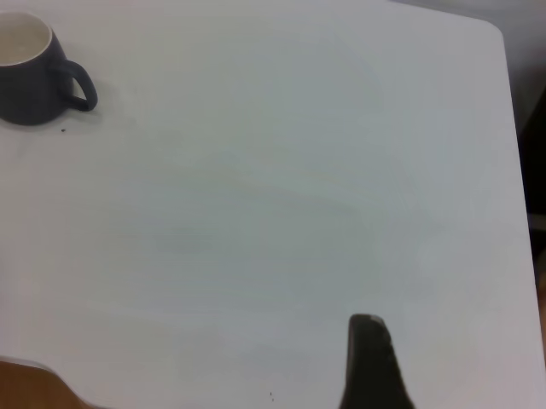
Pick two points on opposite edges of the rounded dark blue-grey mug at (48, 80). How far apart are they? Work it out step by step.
True size ≈ 9.9 cm
Edges: (48, 25), (48, 120)
Size in the image = 120 - 25 = 95 px
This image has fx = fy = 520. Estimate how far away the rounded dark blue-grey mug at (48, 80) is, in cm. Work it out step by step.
Distance = focal length × true size / size in the image = 520 × 9.9 / 95 = 54.2 cm
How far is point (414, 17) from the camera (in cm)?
72.5
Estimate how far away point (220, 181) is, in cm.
55.6
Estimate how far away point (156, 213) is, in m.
0.529
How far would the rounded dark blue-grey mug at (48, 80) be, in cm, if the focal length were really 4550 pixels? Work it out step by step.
Distance = focal length × true size / size in the image = 4550 × 9.9 / 95 = 474.2 cm
